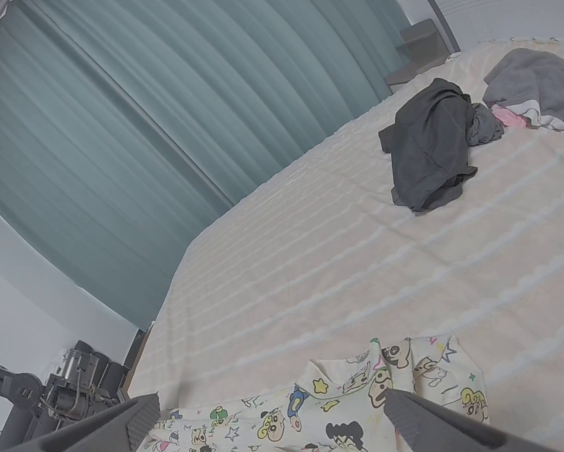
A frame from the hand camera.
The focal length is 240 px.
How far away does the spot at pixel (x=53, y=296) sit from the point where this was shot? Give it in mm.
1496
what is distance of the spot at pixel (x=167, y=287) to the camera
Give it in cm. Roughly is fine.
196
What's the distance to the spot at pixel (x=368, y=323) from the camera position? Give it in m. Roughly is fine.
0.32
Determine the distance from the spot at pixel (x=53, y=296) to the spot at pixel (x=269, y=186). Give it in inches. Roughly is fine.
82
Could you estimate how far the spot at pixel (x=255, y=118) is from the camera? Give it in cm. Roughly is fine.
146
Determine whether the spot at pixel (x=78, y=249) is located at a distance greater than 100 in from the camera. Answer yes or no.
no
